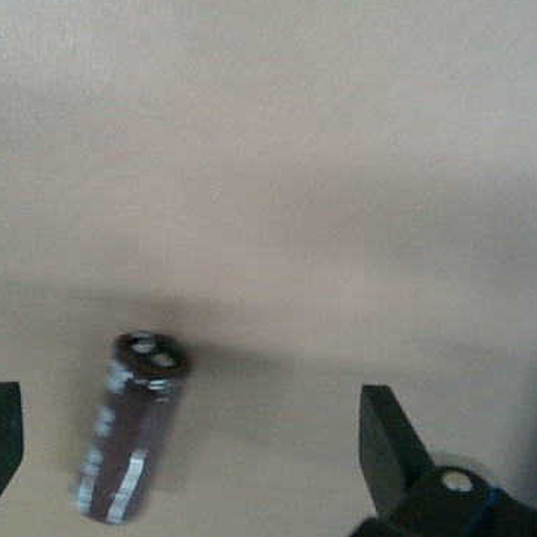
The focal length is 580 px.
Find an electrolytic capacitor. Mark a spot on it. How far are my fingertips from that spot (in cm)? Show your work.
Where the fingertips would meet: pixel (190, 415), depth ≈ 16.4 cm
Electrolytic capacitor: pixel (130, 426), depth ≈ 19.5 cm
Ahead = object depth - fingertip depth = 19.5 - 16.4 = 3.1 cm
Right of the fingertips ≈ -2.2 cm
Down from the fingertips ≈ 1.6 cm
Straight-line distance = √(ahead² + right² + down²) = √(3.1² + (-2.2)² + 1.6²) = 4.1 cm
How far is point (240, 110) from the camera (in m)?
0.20
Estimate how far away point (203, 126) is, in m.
0.20
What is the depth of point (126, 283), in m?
0.21
